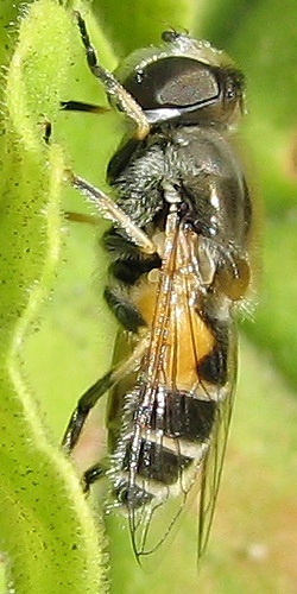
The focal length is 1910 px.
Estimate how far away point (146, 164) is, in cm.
4.1
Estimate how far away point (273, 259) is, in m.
0.05
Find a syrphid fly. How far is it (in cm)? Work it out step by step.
Pixel: (168, 279)
Endpoints: (153, 550), (177, 32)
Size in the image = sqrt((177 - 153)^2 + (550 - 32)^2) = 519 px
Physical size: about 1.1 cm
Depth = focal length * physical size / size in the image = 1910 * 1.1 / 519 = 4.0 cm
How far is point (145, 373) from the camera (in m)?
0.04
